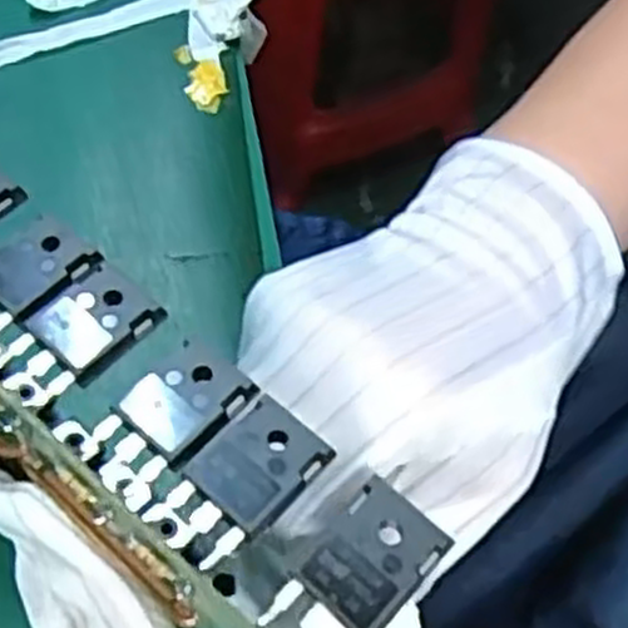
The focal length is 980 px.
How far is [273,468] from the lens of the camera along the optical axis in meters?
0.161

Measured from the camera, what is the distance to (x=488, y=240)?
275mm

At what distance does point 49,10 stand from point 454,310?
0.807 feet

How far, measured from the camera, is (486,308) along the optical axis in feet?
0.853

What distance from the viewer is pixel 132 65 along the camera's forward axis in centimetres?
39.5

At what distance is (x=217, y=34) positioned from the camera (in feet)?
1.320

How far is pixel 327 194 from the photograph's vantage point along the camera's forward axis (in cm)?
119.5

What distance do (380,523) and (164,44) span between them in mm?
294

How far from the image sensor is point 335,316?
0.831ft

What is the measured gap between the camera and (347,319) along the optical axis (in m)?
0.251

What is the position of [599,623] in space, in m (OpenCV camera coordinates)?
(0.102, 0.111, 0.381)

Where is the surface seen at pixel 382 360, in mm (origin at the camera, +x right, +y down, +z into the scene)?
(16, 11, 242)

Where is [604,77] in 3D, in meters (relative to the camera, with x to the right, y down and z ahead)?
(0.093, -0.077, 0.325)

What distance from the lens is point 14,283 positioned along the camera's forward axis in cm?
17.6

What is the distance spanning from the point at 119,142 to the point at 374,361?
0.579ft
